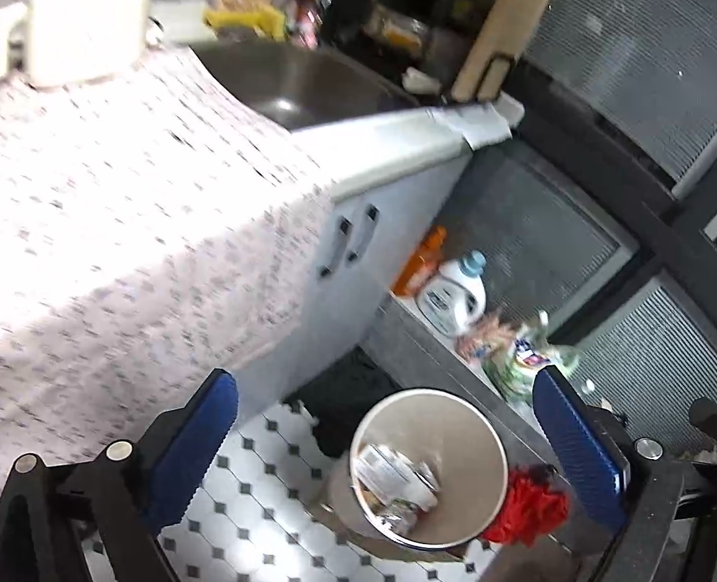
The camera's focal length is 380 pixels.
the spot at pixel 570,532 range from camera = 101.4 cm
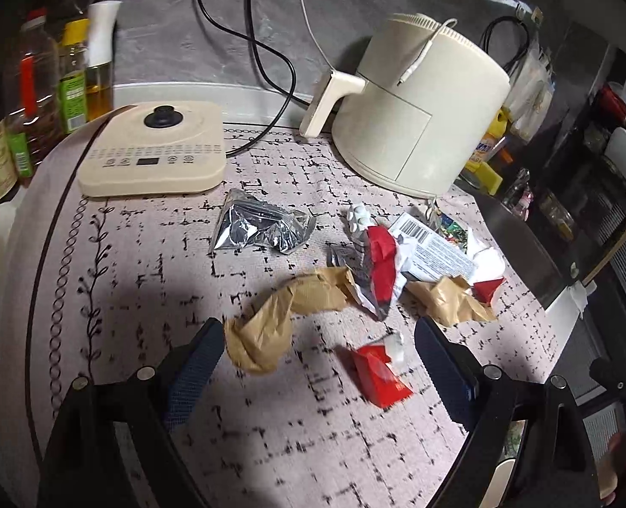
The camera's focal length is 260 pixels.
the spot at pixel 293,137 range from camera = 40.1 cm
